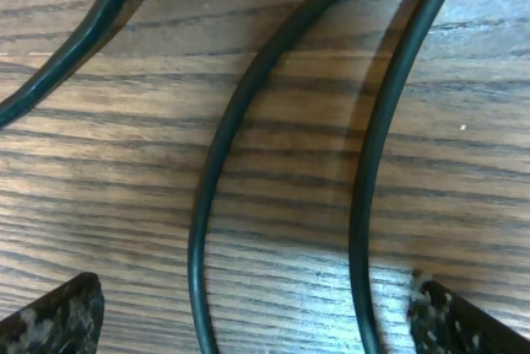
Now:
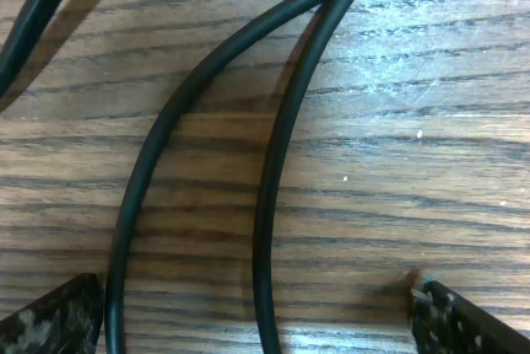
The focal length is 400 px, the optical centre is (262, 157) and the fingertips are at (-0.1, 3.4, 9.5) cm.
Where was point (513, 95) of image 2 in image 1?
out of view
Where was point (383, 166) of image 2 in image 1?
[510, 115]
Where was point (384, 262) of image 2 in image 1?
[496, 220]
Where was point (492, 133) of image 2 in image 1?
out of view
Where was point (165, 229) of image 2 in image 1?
[262, 171]
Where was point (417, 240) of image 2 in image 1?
out of view
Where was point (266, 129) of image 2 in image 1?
[379, 70]
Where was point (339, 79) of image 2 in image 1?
[469, 12]
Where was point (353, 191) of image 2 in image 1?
[471, 141]
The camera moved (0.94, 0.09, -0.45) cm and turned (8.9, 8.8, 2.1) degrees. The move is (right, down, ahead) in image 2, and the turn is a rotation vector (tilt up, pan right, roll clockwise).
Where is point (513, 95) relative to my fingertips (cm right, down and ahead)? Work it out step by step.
Same point in image 1: out of view, so can't triangulate
Depth by eye ≈ 8.9 cm
Right of the camera = (x - centre x) × depth / focal length = (513 - 262) × 8.9 / 400 = 5.6 cm
Down from the camera = (y - centre y) × depth / focal length = (95 - 157) × 8.9 / 400 = -1.4 cm
Offset = (right, down, depth) - fingertips = (5.6, -1.4, 8.9) - (-0.1, 3.4, 9.5) = (5.7, -4.8, -0.6) cm
If I closed now, would that point be between the fingertips? no
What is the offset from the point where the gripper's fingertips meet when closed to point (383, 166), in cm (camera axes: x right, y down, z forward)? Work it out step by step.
Same point in image 1: (510, 115)
Lens distortion: small
Corrected for the turn = (510, 115) rotated by (-8.9, -8.8, -2.1) degrees = (430, 171)
Disparity in x = 430 - 383 = 47 px
Pixels from centre = 430 - 262 = 168 px
Depth = (focal length × move right - pixels from centre × move ahead) / disparity = (400 × 0.94 - 168 × (-0.45)) / 47 = (376 - (-75.6)) / 47 = 451.6 / 47 = 9.6 cm
Right of the camera = (x - centre x) × depth / focal length = (383 - 262) × 9.6 / 400 = 2.9 cm
Down from the camera = (y - centre y) × depth / focal length = (166 - 157) × 9.6 / 400 = 0.2 cm
Offset = (right, down, depth) - fingertips = (2.9, 0.2, 9.6) - (-0.1, 3.4, 9.5) = (3.0, -3.2, 0.1) cm
If I closed now, would that point be between the fingertips? no
